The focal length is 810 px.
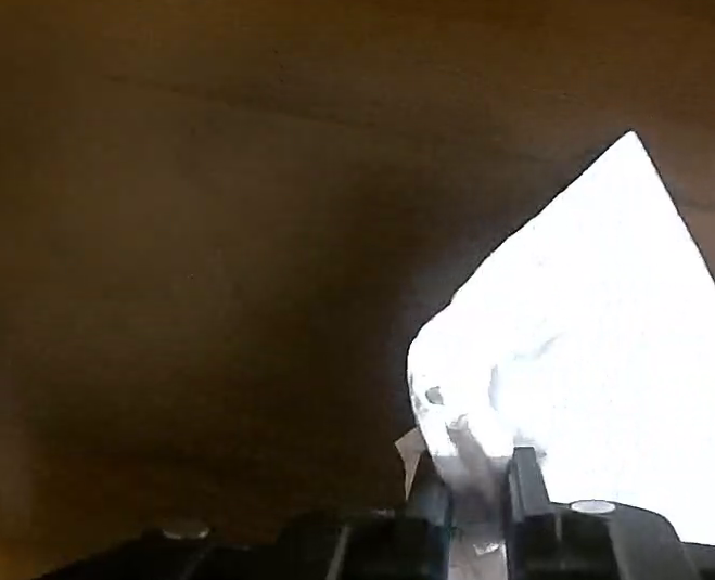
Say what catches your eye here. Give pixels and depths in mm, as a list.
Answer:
- brown wooden table (160,98): 184 mm
- white paper napkin (615,336): 158 mm

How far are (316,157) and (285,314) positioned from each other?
1.46 inches

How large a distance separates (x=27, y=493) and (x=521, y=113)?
15.9 centimetres

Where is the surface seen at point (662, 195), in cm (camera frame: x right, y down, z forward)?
(6.7, -2.1, 16.9)

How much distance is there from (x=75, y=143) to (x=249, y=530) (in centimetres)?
10.4

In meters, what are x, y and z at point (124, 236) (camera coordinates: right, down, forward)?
(-0.056, -0.012, 0.189)

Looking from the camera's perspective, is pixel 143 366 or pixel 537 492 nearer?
pixel 537 492

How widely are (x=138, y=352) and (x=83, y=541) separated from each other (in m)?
0.06

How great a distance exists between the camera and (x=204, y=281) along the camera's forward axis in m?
0.19

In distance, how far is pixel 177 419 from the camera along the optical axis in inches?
7.63

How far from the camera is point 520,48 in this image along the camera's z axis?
0.18 meters

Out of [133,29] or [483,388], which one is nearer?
[483,388]

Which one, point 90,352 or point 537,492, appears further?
point 90,352

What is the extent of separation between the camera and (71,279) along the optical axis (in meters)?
0.19

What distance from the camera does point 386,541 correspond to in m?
0.10

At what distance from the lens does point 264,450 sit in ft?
0.64

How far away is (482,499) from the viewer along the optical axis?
12.7 centimetres

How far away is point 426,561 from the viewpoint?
9.4 centimetres
